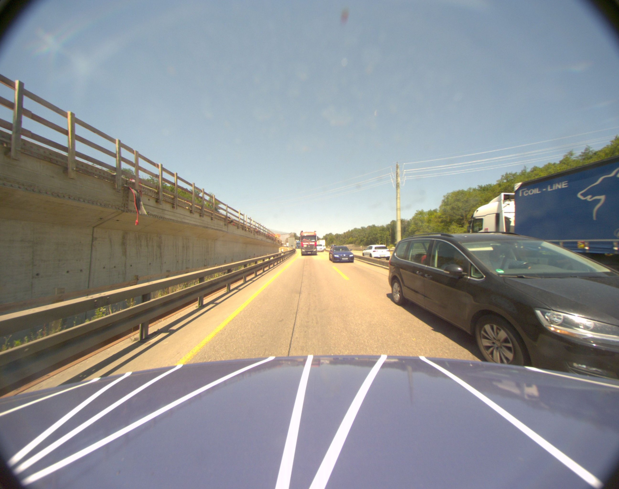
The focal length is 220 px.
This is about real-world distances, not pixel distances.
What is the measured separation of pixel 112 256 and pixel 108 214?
219 cm

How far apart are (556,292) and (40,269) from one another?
11260mm

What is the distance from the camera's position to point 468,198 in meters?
77.1

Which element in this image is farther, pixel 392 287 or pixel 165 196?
pixel 165 196

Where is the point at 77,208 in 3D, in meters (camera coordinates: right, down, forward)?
(-6.48, -1.07, 6.05)

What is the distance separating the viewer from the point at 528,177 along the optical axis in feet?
241

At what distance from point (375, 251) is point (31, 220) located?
19.1 metres

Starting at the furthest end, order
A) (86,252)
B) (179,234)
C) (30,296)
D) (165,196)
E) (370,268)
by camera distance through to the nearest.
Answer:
(370,268) → (179,234) → (165,196) → (86,252) → (30,296)

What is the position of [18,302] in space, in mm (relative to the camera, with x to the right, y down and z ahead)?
(-7521, 1434, 5592)

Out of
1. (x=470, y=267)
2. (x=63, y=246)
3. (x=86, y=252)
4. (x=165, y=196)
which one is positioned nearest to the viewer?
(x=470, y=267)

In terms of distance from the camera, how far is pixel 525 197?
358 inches

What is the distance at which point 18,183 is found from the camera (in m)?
4.81

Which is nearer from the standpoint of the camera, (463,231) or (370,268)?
(370,268)

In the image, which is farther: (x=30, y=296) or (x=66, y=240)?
(x=66, y=240)

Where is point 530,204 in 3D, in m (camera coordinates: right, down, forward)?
(9.32, -1.80, 9.24)

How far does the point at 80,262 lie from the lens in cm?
712

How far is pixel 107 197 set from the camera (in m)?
6.94

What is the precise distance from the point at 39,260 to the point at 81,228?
4.51ft

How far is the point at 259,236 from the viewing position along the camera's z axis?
99.3 ft

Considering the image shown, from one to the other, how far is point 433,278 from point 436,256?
516mm

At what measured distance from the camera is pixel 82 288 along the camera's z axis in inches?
282

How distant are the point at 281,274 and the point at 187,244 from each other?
244 inches

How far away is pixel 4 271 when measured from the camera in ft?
17.5
